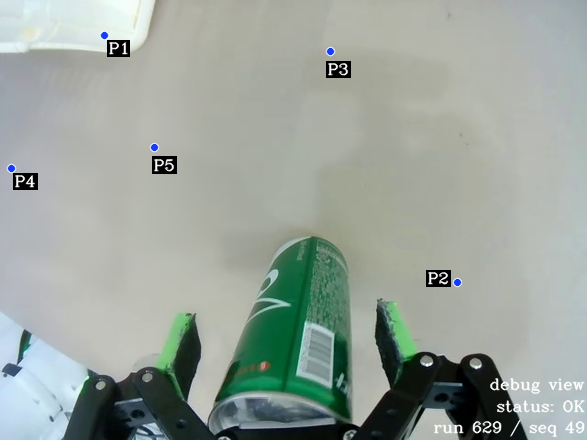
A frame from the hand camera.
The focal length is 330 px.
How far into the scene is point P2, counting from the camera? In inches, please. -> About 7.3 inches.
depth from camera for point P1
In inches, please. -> About 7.5 inches.
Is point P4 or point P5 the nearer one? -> Point P5.
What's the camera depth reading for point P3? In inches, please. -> About 6.5 inches.
